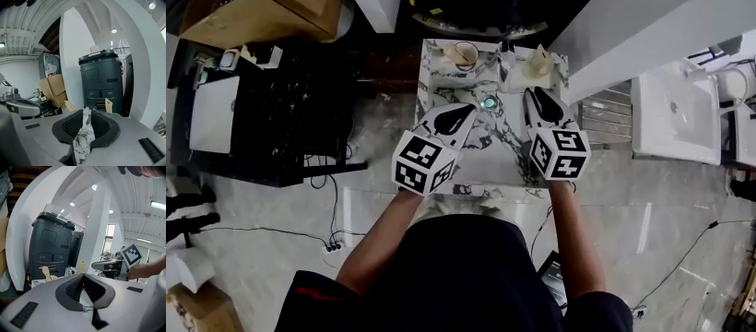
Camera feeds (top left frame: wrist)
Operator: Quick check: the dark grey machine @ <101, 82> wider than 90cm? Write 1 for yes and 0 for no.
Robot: 0
